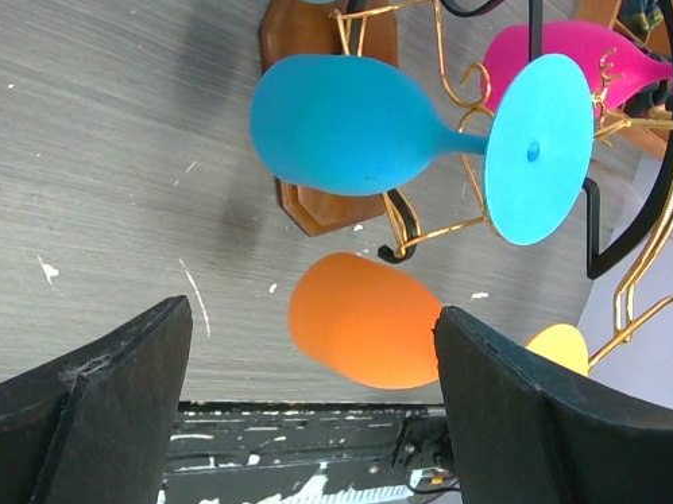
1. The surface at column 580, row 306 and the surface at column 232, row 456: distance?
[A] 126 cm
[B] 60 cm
[B]
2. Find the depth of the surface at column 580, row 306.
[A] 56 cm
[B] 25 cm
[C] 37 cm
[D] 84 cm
[D]
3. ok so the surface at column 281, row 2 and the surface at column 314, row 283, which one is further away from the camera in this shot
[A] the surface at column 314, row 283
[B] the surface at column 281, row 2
[B]
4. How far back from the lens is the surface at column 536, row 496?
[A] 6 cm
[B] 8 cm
[B]
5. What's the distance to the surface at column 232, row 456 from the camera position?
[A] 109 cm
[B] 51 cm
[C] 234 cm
[B]
